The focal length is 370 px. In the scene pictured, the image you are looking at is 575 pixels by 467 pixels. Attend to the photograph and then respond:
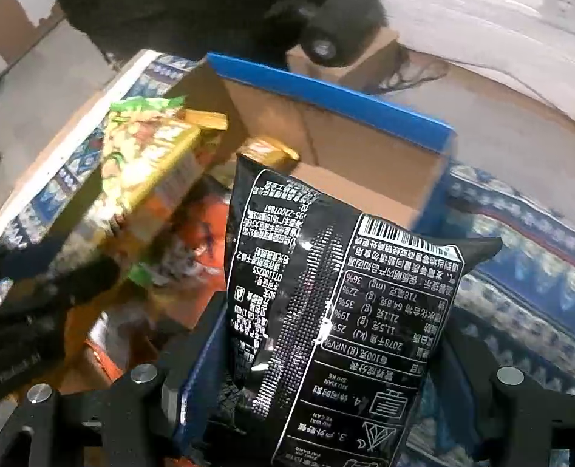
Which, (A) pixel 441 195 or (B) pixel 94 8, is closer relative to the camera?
(A) pixel 441 195

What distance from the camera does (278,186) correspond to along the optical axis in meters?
0.109

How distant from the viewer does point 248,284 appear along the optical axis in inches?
4.13

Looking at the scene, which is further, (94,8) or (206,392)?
(94,8)

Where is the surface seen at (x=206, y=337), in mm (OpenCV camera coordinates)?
(-21, 26, 91)

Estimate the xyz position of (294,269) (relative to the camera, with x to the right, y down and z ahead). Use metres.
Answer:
(0.002, 0.010, 0.101)

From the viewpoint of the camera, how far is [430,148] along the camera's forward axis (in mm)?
219

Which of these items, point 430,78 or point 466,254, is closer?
point 466,254

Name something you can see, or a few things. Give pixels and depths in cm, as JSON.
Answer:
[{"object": "box", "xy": [343, 118], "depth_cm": 25.5}, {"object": "yellow packet", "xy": [149, 179], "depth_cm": 20.1}, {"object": "black snack bag", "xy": [336, 337], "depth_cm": 9.4}]

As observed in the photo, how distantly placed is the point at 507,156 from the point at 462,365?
78.6 centimetres

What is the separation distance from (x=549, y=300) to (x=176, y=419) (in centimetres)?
27.6

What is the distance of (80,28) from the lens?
27.14 inches

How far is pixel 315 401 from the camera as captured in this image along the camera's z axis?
0.094 metres

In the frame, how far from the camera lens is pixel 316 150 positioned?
321mm

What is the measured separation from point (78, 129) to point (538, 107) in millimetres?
952

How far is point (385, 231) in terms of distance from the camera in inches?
3.79

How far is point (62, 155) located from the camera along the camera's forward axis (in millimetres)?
459

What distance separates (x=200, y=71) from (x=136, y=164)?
137 millimetres
